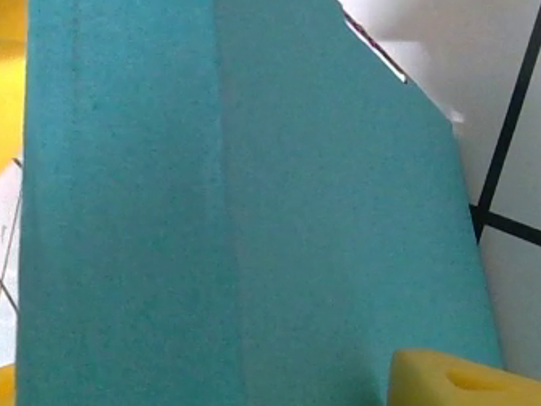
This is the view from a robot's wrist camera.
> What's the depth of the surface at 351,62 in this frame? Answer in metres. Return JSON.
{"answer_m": 0.124}
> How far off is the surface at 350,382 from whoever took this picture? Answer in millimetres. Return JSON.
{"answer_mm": 91}
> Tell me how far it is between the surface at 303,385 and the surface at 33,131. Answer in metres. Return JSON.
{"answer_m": 0.044}
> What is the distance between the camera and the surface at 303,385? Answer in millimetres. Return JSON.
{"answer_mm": 78}
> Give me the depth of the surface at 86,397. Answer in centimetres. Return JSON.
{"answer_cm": 6.7}
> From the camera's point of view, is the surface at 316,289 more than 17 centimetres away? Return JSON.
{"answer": false}
